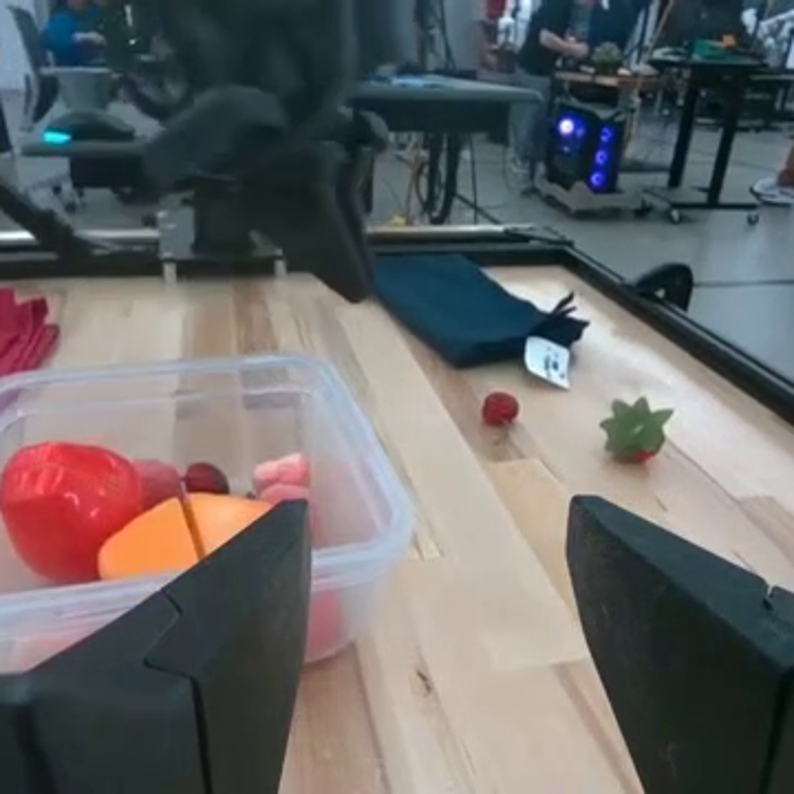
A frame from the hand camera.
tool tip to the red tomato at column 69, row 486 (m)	0.228
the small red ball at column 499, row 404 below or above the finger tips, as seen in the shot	above
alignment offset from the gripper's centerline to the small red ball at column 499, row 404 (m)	right by 0.069, then down by 0.108
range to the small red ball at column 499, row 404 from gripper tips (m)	0.357
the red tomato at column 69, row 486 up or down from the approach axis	down
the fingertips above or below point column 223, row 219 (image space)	below
